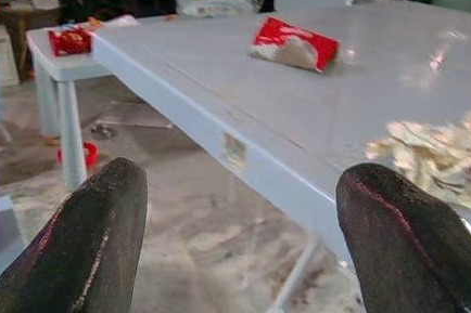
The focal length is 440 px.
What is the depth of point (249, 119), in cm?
40.2
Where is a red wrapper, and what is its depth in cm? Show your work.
Position in the image: (280, 42)
Edges: (257, 35), (337, 55)
Span in pixels = √((337 - 257)² + (55 - 35)²) = 82 px
Actual span ≈ 10.4 cm
Distance from the camera = focal length · actual span / span in pixels = 440 · 10.4 / 82 = 55.8 cm
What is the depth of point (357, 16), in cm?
83.1
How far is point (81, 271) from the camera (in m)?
0.061
